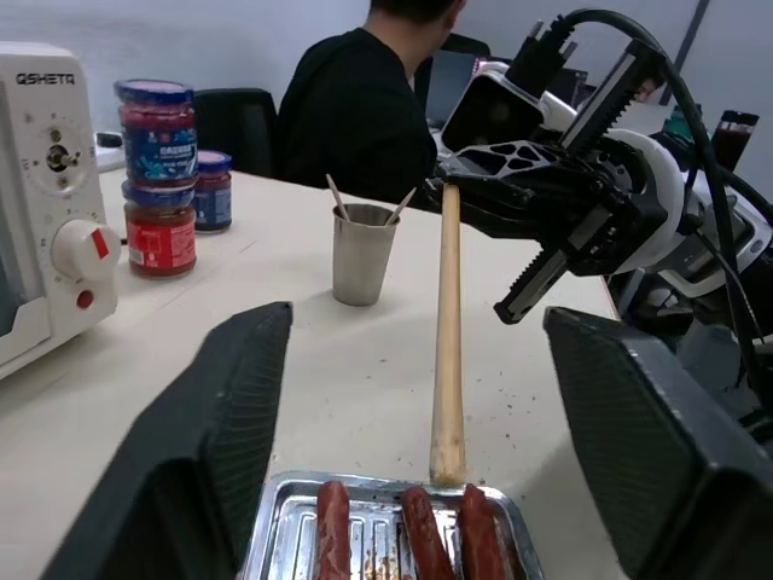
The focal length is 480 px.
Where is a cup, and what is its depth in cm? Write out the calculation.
Location: (364, 253)
Opposite edges: (366, 204), (366, 305)
Apparent size = 305 - 204 = 101 px
True size ≈ 9.8 cm
Distance = focal length × true size / apparent size = 480 × 9.8 / 101 = 46.6 cm
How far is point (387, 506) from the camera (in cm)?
25.6
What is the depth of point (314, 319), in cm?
43.8
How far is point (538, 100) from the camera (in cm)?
23.5
